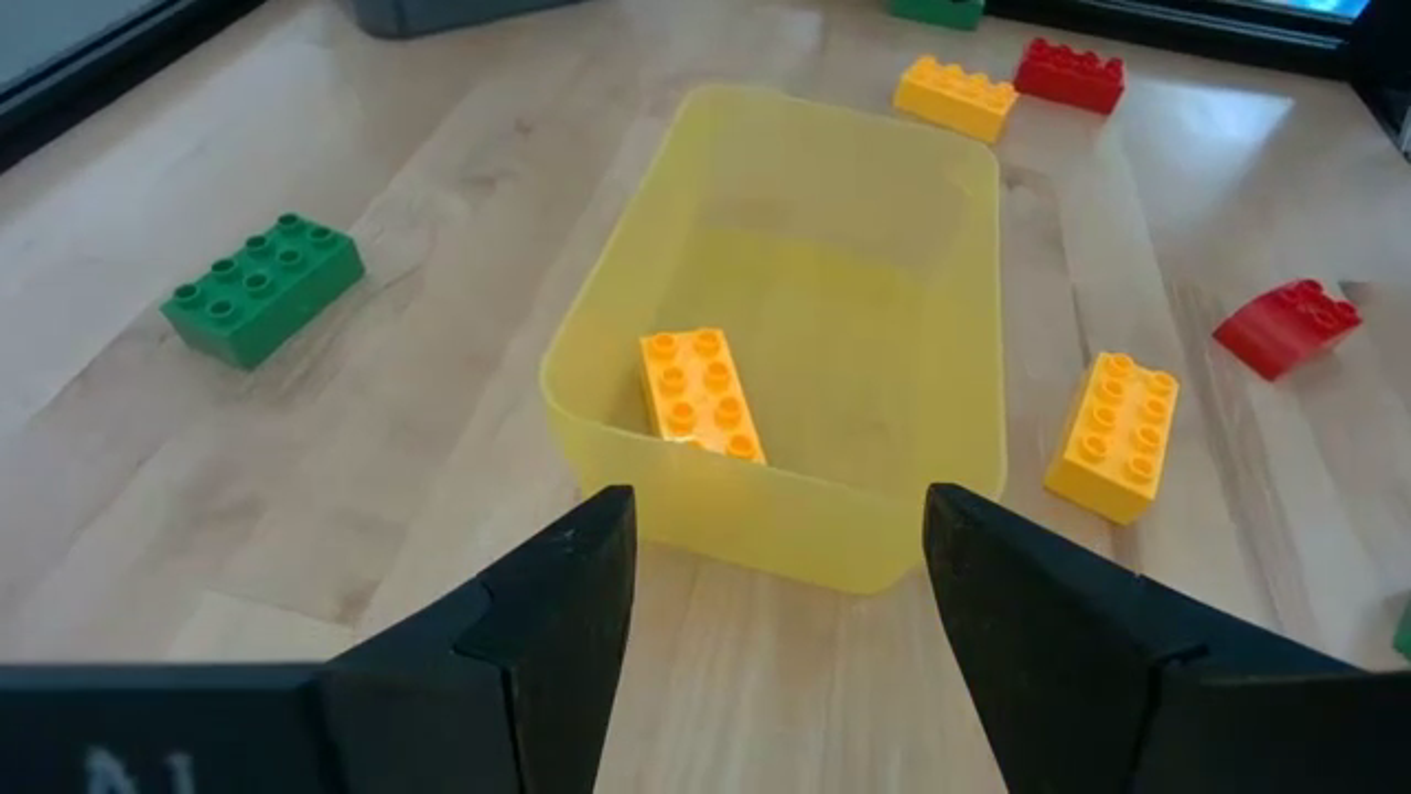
To fit around the red block seen at (1290, 323), the fingers should spread 3.3 cm.
To grasp the yellow block seen at (1105, 473), the gripper must open about 3.4 cm.
